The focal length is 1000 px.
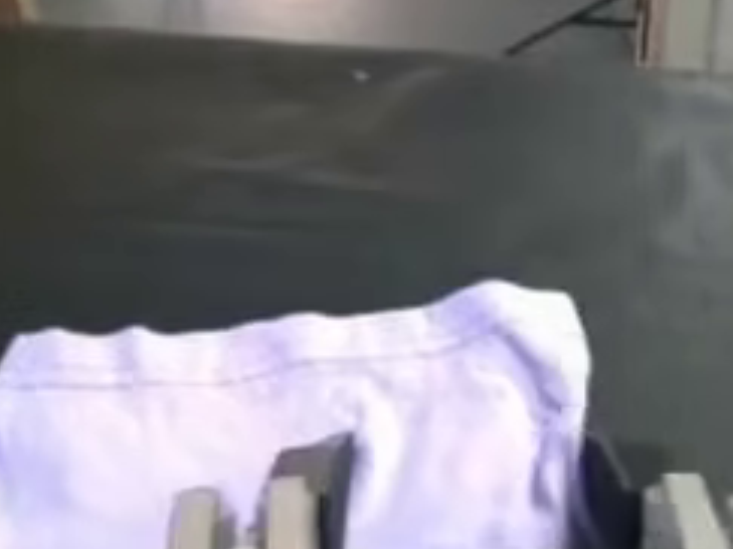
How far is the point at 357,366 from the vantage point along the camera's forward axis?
258 mm

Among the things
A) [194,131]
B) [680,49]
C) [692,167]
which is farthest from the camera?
[680,49]

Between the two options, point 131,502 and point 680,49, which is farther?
point 680,49

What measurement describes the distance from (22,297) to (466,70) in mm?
197

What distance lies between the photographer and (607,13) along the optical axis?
2.47m

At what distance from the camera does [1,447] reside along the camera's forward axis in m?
0.26

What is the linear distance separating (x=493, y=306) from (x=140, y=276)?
111mm

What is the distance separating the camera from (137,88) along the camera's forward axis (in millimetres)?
403

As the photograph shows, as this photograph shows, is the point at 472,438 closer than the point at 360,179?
Yes

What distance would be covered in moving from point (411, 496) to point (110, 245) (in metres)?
0.14

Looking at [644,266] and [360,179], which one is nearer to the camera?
[644,266]

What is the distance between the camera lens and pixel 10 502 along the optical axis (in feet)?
0.81

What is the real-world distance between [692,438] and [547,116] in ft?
0.54

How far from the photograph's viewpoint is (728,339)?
264 mm

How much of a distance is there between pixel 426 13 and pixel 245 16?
49.2cm

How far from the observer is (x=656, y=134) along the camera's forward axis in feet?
1.15

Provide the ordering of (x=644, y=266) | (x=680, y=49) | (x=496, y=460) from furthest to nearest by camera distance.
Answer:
(x=680, y=49)
(x=644, y=266)
(x=496, y=460)

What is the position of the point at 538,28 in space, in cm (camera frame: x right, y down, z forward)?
(43.3, -61.7, 244.6)

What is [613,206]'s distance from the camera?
1.043 feet

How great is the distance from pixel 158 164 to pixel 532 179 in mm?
132

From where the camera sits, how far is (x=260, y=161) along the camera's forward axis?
1.155ft

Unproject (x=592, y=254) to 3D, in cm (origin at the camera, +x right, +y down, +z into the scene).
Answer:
(6.9, -0.6, 29.8)

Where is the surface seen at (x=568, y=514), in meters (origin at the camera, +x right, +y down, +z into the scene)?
(0.047, 0.055, 0.231)
